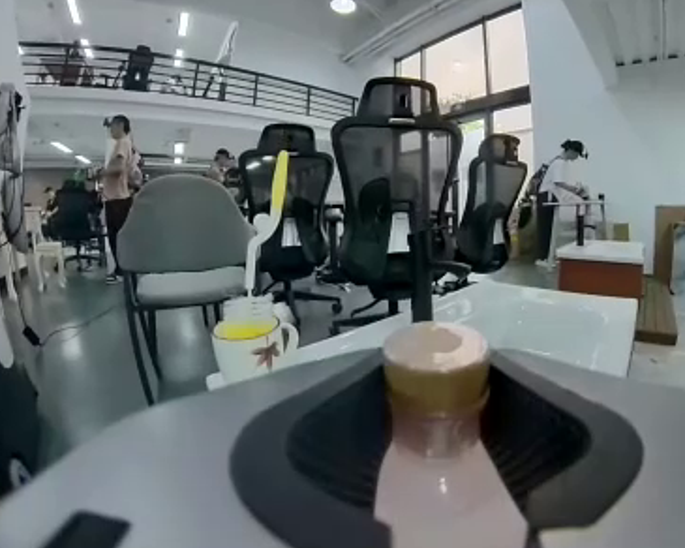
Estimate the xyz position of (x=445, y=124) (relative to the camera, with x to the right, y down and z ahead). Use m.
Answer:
(0.377, -0.572, 0.935)

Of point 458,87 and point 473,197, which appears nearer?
point 473,197

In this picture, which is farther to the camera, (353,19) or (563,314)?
(353,19)

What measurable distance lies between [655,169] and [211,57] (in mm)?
7512

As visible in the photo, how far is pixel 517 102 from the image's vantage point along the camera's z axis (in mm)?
3203

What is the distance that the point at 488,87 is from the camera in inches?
138.27

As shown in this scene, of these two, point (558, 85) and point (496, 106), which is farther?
point (496, 106)

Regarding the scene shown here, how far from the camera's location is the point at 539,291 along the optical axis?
60.1 cm

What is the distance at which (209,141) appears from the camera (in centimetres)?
490.2

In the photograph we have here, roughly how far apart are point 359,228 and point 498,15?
5002 millimetres

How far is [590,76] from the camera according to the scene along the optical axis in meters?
2.104

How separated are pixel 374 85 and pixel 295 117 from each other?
4.931 metres

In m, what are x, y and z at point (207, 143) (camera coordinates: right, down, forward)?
(-2.601, -2.249, 4.908)

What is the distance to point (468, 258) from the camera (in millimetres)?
1506

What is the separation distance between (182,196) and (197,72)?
5.286m

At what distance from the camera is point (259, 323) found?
1.072 feet

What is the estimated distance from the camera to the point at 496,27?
3.065 m

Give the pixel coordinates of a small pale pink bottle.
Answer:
(443,507)
